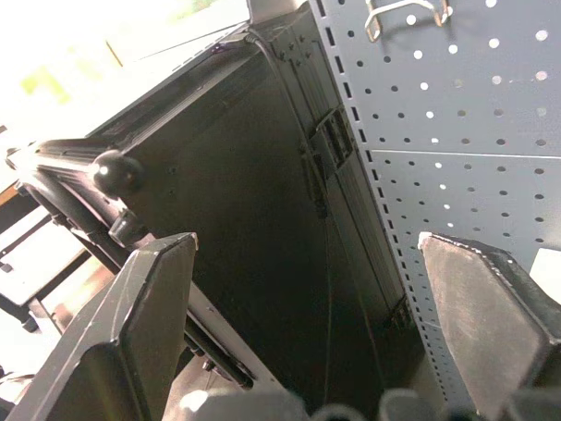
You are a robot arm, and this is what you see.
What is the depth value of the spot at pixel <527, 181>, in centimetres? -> 35.0 cm
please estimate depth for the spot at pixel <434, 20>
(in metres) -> 0.290 m
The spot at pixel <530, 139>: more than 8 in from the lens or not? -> yes
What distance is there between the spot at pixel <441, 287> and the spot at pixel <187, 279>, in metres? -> 0.067 m
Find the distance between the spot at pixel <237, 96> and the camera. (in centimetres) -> 45.5 cm
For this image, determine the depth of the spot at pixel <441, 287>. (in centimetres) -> 9.6 cm
